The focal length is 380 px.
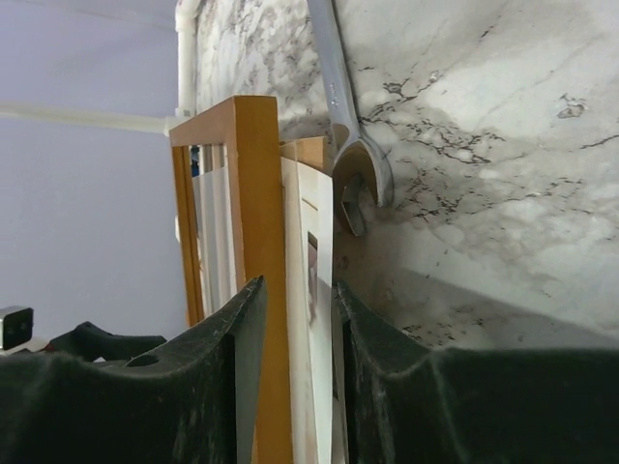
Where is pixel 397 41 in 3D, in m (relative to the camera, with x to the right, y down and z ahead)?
(0.037, -0.084, 0.164)

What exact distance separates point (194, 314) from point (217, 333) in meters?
0.439

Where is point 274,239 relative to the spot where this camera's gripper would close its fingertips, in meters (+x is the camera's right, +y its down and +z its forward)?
(-0.012, -0.017, 0.031)

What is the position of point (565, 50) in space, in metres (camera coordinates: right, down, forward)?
(0.068, -0.050, 0.101)

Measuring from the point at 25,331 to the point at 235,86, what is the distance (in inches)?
14.89

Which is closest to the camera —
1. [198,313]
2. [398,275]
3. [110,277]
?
[398,275]

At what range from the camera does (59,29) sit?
687 millimetres

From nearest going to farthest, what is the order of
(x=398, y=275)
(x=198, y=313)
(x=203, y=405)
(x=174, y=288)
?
1. (x=203, y=405)
2. (x=398, y=275)
3. (x=198, y=313)
4. (x=174, y=288)

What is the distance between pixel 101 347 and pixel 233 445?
47.9 cm

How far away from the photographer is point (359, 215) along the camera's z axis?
19.4cm

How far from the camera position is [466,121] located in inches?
5.16

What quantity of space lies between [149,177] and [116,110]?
0.142 meters

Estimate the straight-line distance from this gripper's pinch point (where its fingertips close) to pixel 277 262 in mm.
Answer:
36

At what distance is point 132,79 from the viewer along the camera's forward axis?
75.0 centimetres

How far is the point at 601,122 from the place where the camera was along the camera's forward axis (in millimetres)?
93

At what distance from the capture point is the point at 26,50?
673mm

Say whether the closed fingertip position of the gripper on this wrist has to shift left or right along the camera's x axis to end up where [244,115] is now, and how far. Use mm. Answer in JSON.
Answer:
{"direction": "left", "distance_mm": 24}

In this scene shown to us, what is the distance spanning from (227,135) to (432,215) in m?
0.102

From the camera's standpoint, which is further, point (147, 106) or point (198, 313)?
point (147, 106)

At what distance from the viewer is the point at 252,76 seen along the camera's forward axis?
35.3 cm

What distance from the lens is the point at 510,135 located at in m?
0.116

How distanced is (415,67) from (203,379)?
143 millimetres

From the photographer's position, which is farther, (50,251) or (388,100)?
(50,251)

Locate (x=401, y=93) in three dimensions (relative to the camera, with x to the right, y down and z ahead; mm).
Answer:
(38, -61, 162)

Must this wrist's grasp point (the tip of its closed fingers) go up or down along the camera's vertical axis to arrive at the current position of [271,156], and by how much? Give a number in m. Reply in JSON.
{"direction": "up", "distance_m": 0.055}

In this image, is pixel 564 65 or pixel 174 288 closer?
pixel 564 65

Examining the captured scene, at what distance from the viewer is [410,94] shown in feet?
0.515
